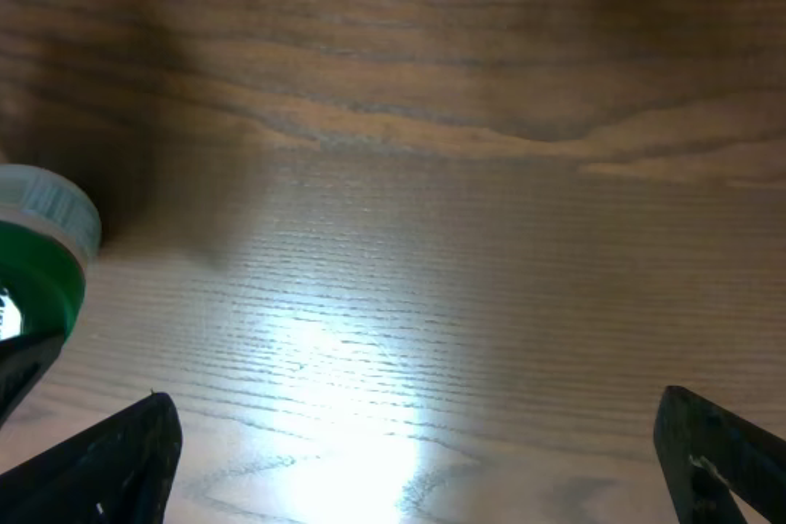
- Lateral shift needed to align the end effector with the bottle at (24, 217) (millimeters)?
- I'd say 174 mm to the left.
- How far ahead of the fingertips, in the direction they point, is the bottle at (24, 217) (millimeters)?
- About 126 mm, forward only.
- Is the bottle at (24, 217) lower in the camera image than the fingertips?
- No.
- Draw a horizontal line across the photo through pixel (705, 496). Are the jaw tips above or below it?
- The jaw tips appear above pixel (705, 496) in the photo.
